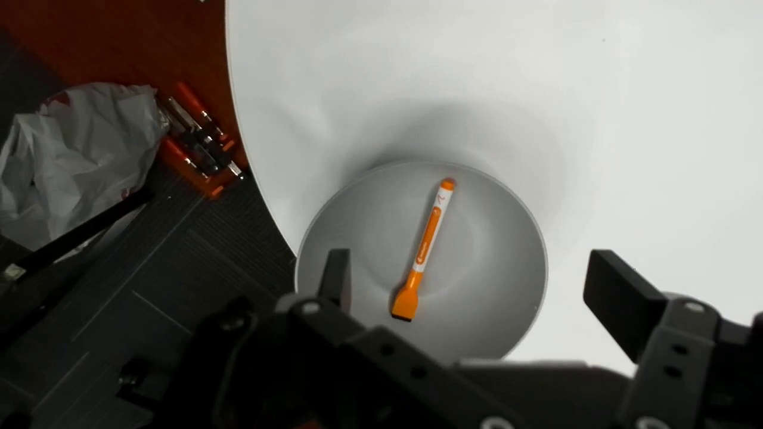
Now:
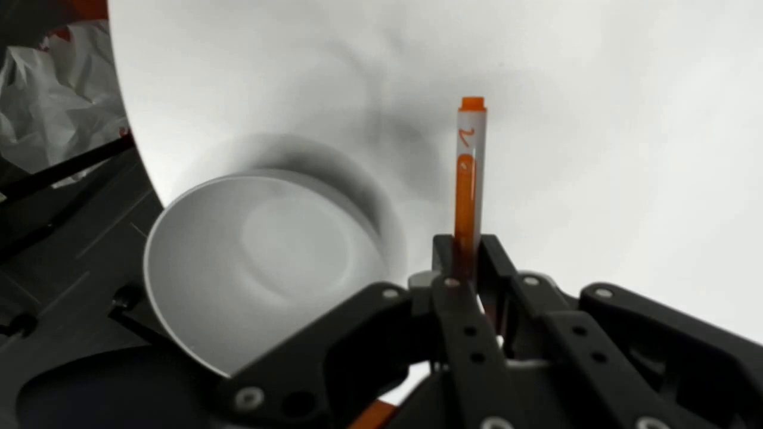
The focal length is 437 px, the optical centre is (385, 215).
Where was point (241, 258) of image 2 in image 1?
[363, 262]
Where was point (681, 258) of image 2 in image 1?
out of view
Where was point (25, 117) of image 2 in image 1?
[25, 189]
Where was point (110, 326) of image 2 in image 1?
[117, 407]
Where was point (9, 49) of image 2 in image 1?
[17, 116]
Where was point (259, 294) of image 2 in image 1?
[383, 297]
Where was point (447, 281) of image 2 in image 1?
on the gripper
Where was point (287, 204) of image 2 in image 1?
[409, 198]
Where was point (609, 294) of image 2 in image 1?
on the gripper
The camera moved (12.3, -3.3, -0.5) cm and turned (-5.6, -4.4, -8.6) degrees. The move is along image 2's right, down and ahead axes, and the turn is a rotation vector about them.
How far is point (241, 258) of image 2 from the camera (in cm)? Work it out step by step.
In image 1: (363, 262)
Lens distortion: small
Without the rotation = (363, 262) rotated by (5.6, 4.4, 8.6) degrees = (393, 218)
Parallax in x = 393 − 241 = 152 px
Pixels from centre = 393 − 385 = 8 px
Depth = (focal length × move right − pixels from centre × move ahead) ÷ parallax = (437 × 12.3 − 8 × (-0.5)) ÷ 152 = (5375.1 − (-4)) ÷ 152 = 5379.1 ÷ 152 = 35.4 cm
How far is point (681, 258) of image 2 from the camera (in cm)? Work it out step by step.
In image 1: out of view, so can't triangulate
Depth ≈ 32.9 cm
